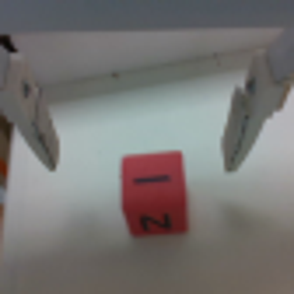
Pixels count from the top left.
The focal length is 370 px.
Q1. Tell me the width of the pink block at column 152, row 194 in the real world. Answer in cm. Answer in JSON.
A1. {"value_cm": 3.0}

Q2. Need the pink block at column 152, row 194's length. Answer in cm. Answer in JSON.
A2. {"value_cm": 4.3}

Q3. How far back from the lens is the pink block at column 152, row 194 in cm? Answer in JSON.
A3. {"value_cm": 18.8}

